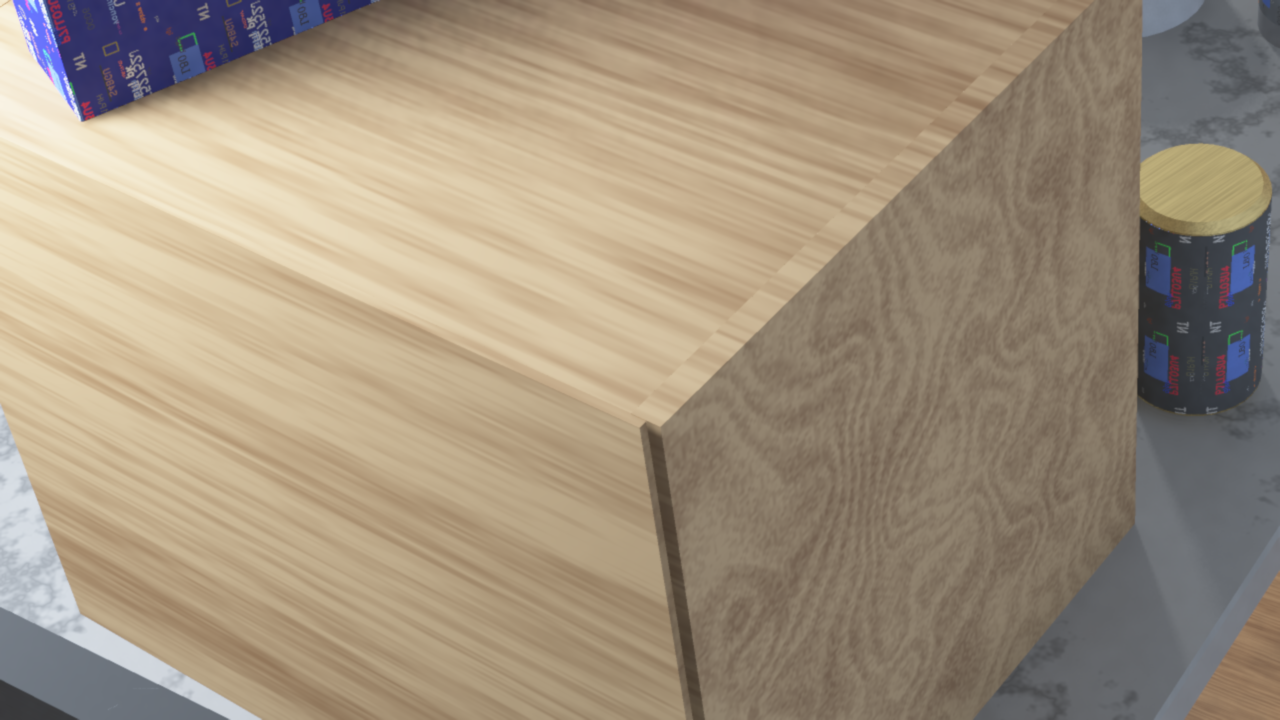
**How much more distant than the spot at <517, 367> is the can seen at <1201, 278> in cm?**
33.1 cm

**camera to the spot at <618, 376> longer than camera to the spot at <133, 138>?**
No

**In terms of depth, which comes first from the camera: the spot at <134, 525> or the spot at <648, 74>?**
The spot at <648, 74>

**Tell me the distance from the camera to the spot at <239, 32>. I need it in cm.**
103.3 cm

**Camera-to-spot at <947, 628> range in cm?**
110.0 cm

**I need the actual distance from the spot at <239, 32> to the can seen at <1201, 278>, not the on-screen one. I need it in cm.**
46.3 cm

